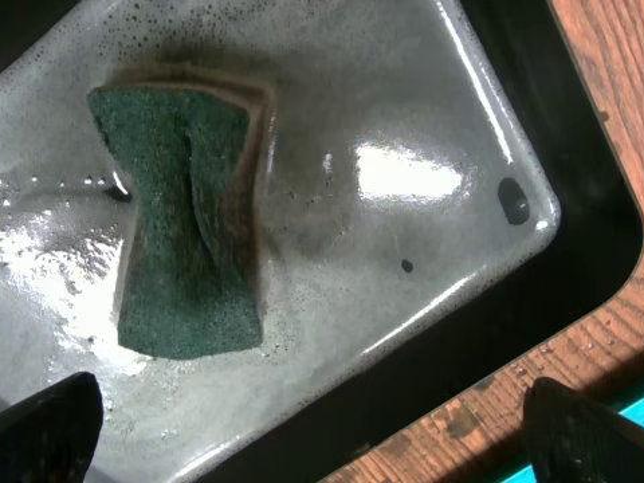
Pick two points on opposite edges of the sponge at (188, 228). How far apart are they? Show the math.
Physical span ≈ 9.0 cm
Edges: (169, 84), (205, 354)
Span in pixels = √((205 − 169)² + (354 − 84)²) = 272 px
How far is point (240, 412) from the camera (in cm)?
19.9
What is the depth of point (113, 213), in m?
0.159
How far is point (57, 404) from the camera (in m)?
0.079
